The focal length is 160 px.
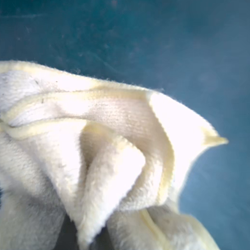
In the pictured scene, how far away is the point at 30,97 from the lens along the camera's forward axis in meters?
0.074

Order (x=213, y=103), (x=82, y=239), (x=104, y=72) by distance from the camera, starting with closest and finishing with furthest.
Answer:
1. (x=82, y=239)
2. (x=104, y=72)
3. (x=213, y=103)

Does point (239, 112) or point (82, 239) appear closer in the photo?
point (82, 239)

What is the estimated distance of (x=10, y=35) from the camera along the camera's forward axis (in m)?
0.087

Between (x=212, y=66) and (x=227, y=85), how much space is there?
0.052ft

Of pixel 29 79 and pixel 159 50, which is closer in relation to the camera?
pixel 29 79

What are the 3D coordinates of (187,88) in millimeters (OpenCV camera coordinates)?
(40, -23, 123)

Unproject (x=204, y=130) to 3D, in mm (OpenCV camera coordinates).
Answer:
(50, 3, 123)

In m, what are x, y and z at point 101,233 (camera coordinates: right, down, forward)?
(-0.010, 0.044, 0.071)

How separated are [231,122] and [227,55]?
43 mm

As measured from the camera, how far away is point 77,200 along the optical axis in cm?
7.0

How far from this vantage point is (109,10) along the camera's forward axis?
0.349 ft

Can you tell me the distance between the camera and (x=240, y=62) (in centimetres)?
13.5

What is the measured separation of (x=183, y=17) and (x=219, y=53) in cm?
3.5

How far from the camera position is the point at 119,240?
0.072m

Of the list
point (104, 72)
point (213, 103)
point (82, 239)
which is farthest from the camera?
point (213, 103)

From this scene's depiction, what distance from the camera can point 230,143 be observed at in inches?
5.21

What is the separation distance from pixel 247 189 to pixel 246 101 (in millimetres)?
56

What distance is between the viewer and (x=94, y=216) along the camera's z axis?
67mm

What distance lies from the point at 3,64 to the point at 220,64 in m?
0.140

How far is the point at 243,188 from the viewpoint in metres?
0.135

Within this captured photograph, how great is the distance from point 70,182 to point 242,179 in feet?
0.396

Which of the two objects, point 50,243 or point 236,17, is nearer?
point 50,243
